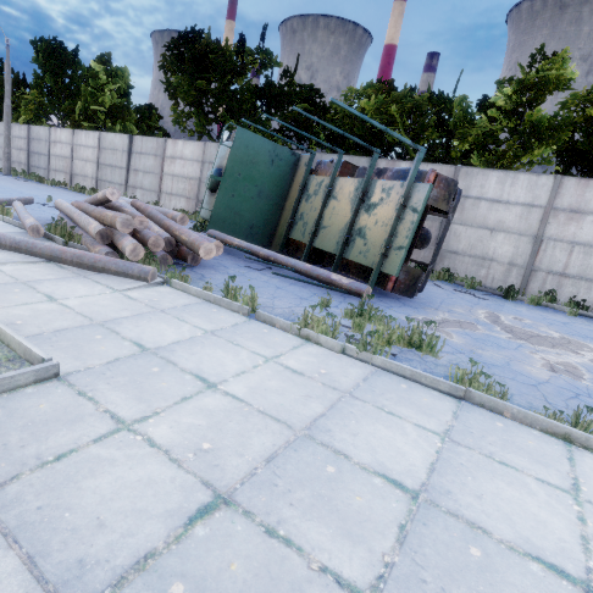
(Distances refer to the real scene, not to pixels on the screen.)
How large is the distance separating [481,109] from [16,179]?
26453mm

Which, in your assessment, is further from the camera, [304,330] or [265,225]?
[265,225]

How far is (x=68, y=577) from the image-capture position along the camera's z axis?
6.04ft

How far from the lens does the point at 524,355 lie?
22.5ft

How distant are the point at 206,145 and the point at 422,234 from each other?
43.1 feet

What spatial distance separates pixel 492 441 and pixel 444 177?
6381 millimetres

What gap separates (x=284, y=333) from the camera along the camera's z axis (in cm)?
567

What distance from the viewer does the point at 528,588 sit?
7.89ft

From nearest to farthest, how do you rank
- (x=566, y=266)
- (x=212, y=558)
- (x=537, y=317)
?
(x=212, y=558) → (x=537, y=317) → (x=566, y=266)

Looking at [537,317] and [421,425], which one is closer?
[421,425]

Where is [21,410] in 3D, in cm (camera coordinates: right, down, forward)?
(-214, 88, 289)

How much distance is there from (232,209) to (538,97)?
10.6m

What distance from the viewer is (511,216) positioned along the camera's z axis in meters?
12.7

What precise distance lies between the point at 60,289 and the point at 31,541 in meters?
4.50

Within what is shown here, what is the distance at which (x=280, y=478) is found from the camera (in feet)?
9.21

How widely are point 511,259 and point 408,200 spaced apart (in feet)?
20.7

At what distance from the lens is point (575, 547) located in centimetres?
281

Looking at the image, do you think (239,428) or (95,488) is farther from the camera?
(239,428)

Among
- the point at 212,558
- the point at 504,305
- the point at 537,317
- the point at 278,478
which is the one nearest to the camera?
the point at 212,558

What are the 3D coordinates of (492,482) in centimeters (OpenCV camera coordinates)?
(154, 147, 330)

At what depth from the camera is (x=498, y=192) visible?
12.8 meters

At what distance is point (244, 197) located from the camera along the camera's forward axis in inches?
479

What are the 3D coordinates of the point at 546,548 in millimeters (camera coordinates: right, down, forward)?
(1607, 1631, 2742)
